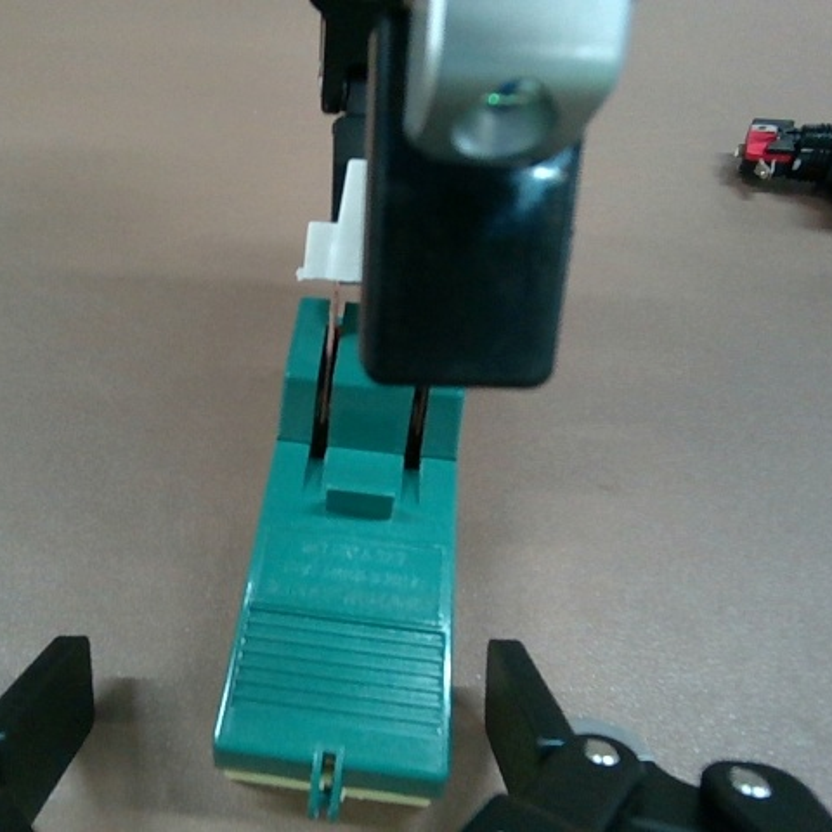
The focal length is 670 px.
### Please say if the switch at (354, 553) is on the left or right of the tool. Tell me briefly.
Compared with the jaws, the switch at (354, 553) is off to the right.

